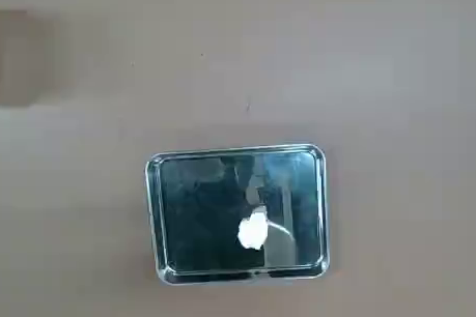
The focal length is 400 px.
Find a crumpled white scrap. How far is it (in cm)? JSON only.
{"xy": [253, 230], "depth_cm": 61.4}
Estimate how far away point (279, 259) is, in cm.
62.0
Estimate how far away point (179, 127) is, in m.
0.598
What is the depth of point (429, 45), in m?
0.574
